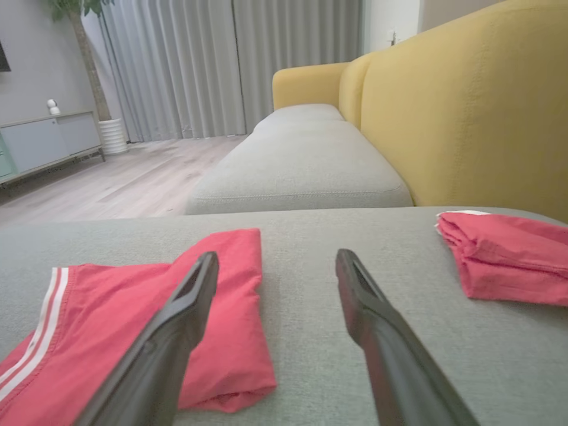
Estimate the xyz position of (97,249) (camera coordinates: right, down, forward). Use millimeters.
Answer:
(-259, 51, 391)

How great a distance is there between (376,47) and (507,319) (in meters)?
2.868

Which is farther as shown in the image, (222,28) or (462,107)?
(222,28)

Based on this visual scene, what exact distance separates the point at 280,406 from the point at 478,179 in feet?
1.867

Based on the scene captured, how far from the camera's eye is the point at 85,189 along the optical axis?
6.831 ft

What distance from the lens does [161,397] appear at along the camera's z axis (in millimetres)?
59

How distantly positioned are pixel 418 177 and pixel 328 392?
0.617m

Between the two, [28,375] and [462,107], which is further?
[462,107]

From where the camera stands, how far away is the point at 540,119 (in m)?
0.511

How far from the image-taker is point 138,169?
8.274 ft

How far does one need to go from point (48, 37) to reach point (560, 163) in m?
3.838

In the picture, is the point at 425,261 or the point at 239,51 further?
the point at 239,51

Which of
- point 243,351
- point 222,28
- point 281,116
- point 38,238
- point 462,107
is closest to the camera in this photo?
point 243,351

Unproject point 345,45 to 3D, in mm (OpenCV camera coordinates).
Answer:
(681, -1873, 3425)

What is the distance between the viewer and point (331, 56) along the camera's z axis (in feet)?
11.416

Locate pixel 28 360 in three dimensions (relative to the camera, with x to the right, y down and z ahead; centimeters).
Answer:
(-20.1, 11.6, 20.7)

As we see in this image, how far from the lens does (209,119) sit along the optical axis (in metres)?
3.823

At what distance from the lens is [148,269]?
0.962ft

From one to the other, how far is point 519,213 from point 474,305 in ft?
0.972

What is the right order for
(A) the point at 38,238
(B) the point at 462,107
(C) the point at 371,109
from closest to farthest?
(A) the point at 38,238 → (B) the point at 462,107 → (C) the point at 371,109

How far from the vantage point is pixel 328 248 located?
1.148ft

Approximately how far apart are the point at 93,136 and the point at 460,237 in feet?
11.008

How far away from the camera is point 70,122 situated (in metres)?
2.534
